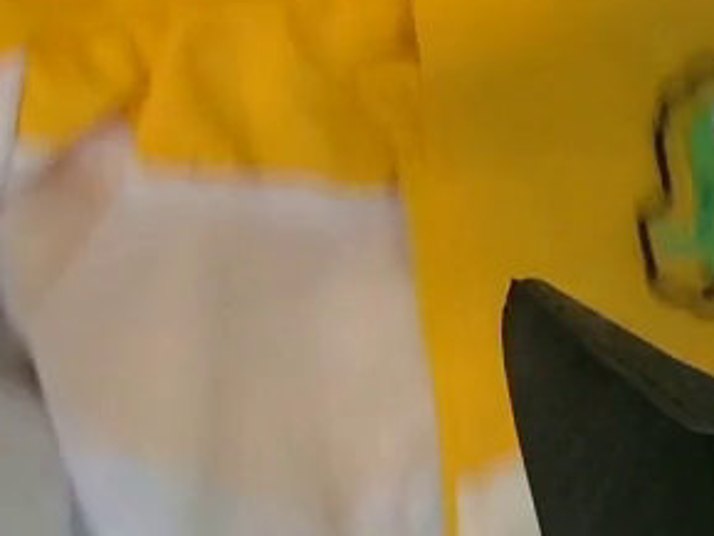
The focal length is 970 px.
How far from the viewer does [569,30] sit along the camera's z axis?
0.262m

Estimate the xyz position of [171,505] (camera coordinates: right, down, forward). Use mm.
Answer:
(-62, 78, 325)

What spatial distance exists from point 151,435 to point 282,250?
0.254 feet

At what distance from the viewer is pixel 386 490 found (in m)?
0.322

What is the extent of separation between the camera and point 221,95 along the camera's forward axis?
28.3 cm

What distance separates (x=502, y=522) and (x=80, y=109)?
0.572ft

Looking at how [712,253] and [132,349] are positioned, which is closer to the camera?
[712,253]

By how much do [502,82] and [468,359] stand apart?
0.257 feet

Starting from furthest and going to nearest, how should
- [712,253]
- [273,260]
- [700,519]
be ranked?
[273,260], [712,253], [700,519]

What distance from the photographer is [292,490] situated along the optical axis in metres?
0.324

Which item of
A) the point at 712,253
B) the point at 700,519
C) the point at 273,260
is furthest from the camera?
the point at 273,260

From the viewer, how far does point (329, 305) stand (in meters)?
0.307

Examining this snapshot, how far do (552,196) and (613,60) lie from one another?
0.039 meters

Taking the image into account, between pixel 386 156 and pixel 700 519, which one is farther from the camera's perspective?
pixel 386 156

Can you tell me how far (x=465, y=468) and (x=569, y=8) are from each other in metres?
0.133

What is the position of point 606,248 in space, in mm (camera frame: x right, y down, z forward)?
(65, -6, 262)

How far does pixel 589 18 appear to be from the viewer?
0.856ft

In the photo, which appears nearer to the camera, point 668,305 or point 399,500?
point 668,305

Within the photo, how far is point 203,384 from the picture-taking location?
1.037 ft

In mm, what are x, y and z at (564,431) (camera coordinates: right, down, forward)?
(25, 20, 125)

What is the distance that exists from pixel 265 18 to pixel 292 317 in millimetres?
94

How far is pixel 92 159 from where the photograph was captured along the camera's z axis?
0.299 meters

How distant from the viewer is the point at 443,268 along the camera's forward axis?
282 mm
